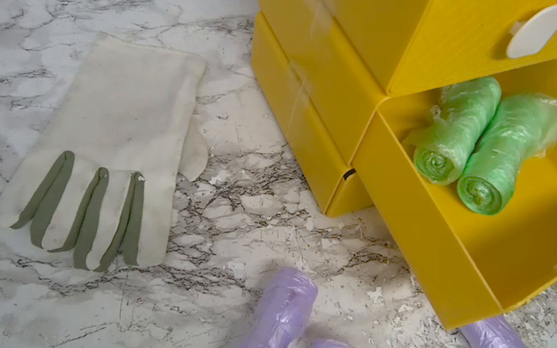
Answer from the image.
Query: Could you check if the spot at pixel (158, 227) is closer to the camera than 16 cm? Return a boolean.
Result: false
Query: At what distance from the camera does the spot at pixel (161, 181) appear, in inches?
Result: 13.6 in
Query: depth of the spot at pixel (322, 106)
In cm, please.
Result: 31.7 cm
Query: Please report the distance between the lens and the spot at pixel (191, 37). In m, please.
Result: 0.482 m
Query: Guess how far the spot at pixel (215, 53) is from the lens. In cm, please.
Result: 47.2 cm
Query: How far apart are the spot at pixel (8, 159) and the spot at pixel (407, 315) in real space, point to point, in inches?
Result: 15.3 in
